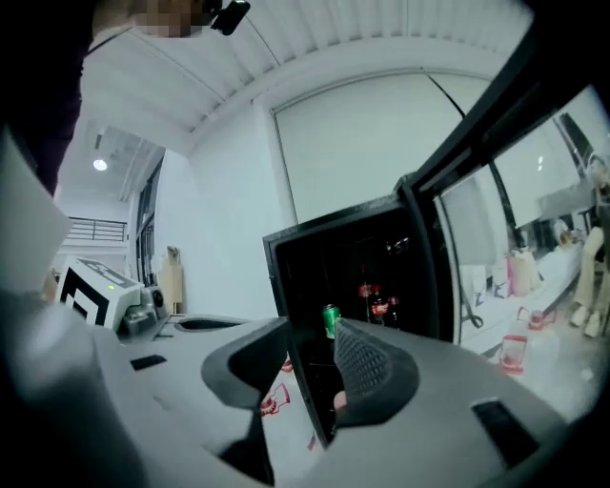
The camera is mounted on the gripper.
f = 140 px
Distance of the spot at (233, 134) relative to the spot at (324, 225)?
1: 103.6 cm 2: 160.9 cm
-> 2
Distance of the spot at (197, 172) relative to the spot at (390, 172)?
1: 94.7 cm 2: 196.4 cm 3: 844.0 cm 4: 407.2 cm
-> 2
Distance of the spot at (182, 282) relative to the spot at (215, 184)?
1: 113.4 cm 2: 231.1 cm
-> 1
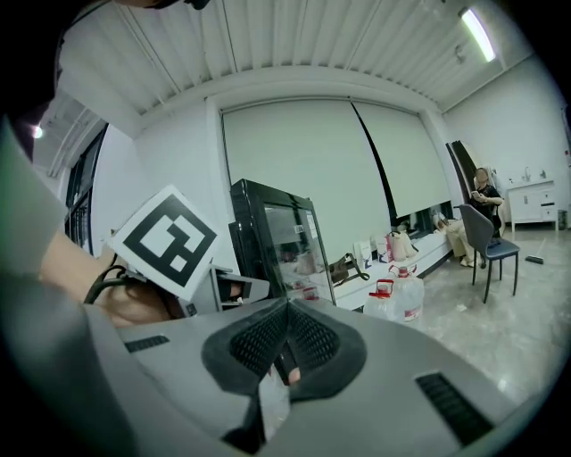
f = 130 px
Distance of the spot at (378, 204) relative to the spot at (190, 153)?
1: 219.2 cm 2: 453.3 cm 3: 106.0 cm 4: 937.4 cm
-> 1
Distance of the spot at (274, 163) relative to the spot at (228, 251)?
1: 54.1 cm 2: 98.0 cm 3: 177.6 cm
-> 2
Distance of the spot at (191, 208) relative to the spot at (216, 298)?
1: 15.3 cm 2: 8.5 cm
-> 2
